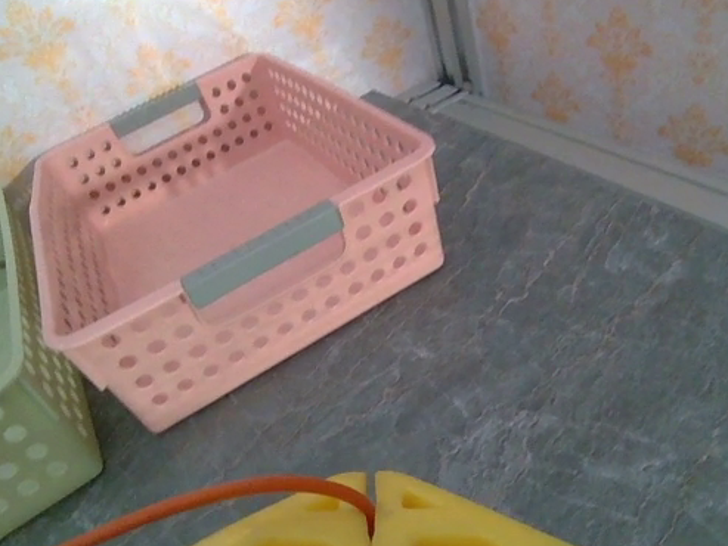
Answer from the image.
What's the distance from my viewpoint to the spot at pixel (318, 298)?
0.310 m
Depth estimate for the spot at pixel (524, 261), please.
0.332 m
Can you tell me which is farther away, the spot at pixel (412, 53) or the spot at pixel (555, 505)?
the spot at pixel (412, 53)
Which is at a greater distance from the camera, the spot at pixel (55, 520) or the spot at pixel (629, 464)?
the spot at pixel (55, 520)
Find the distance between the spot at pixel (393, 409) and the camera.
0.279 m
How far are the spot at pixel (555, 505) and the spot at pixel (524, 261) from each other?
0.148 m
